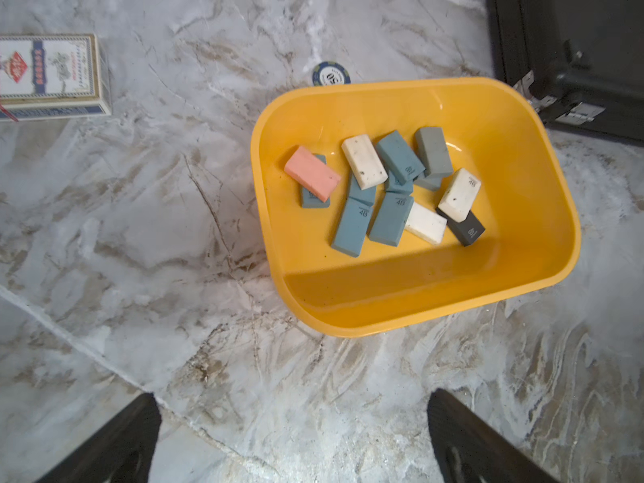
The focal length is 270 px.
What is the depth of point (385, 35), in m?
0.30
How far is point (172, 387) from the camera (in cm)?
20.0
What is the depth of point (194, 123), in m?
0.24
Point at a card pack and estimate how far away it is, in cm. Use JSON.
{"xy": [35, 75], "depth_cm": 21.0}
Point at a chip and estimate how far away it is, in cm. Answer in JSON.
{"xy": [330, 75], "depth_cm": 27.6}
